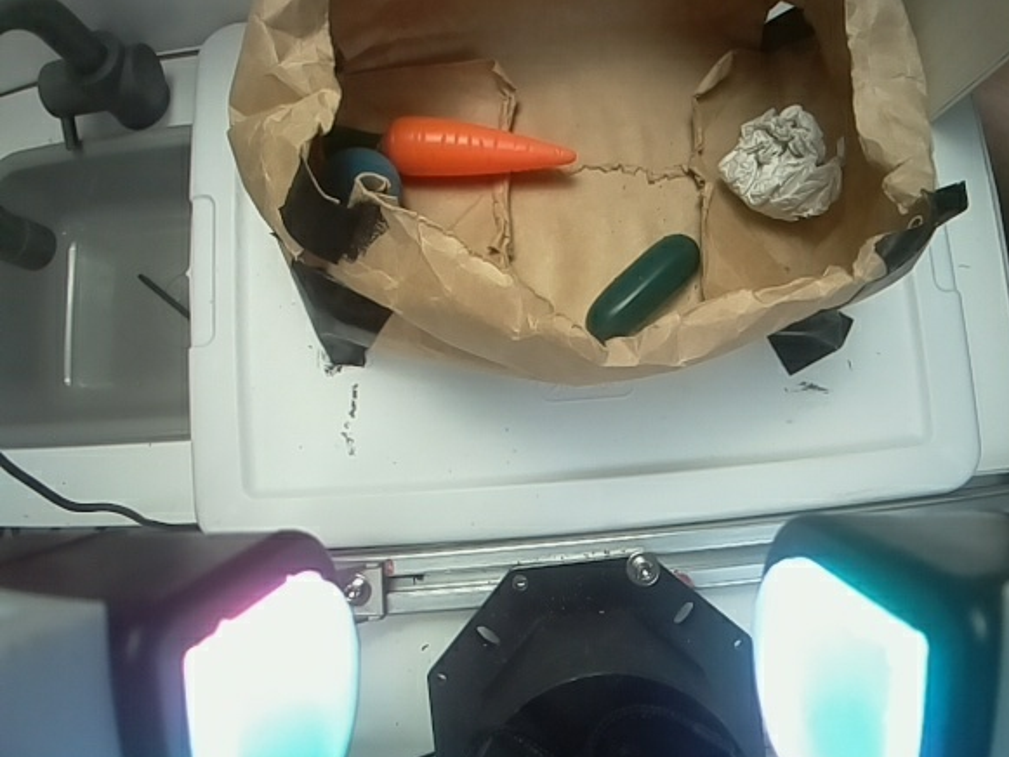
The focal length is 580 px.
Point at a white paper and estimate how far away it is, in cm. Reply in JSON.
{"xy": [782, 160], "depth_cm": 27.2}
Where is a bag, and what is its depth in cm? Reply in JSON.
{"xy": [506, 316], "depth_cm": 17.2}
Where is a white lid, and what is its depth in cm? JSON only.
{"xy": [573, 436], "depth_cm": 29.5}
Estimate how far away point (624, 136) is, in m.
0.309
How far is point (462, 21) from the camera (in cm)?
30.5
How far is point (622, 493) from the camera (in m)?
0.292
